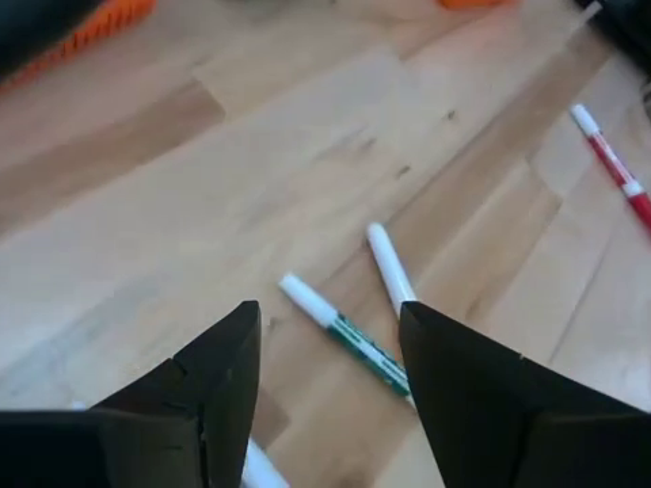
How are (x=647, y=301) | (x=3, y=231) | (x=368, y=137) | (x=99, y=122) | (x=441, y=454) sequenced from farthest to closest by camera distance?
1. (x=647, y=301)
2. (x=368, y=137)
3. (x=99, y=122)
4. (x=3, y=231)
5. (x=441, y=454)

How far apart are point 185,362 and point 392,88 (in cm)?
27.5

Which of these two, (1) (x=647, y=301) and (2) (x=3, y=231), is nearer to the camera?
(2) (x=3, y=231)

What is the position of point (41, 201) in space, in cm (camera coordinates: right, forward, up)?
(-11.9, 17.5, 1.8)

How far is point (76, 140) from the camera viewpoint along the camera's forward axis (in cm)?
19.3

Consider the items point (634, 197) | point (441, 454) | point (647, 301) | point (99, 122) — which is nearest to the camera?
point (441, 454)

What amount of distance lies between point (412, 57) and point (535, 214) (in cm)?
14.4

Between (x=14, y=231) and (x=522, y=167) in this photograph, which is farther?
(x=522, y=167)

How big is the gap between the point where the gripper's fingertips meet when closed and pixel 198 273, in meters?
0.101

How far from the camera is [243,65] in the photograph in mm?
256

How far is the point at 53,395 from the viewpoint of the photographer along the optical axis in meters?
0.149

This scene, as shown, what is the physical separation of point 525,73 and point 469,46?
0.191ft

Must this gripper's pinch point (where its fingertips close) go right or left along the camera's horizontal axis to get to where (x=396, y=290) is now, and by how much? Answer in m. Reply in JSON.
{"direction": "right", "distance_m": 0.033}

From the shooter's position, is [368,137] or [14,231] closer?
[14,231]

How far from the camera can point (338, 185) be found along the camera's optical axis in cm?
24.8

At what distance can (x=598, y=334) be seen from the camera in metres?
0.287

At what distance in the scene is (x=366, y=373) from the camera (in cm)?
20.6

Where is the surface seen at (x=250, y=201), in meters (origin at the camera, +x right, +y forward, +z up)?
(-0.038, 0.219, 0.021)

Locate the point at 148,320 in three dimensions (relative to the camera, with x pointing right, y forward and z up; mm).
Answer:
(-72, 174, -31)

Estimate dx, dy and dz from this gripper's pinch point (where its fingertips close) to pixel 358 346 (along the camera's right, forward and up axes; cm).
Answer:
(1.3, 9.1, -2.6)

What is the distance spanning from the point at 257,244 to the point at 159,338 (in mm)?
63

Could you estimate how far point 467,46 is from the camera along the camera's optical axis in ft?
1.213

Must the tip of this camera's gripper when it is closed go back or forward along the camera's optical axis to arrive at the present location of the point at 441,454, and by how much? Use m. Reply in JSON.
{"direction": "back", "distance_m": 0.023}

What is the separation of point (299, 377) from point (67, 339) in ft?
0.310

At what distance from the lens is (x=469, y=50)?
1.213ft

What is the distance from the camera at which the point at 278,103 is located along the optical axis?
0.255 meters

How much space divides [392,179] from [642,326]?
0.202 m
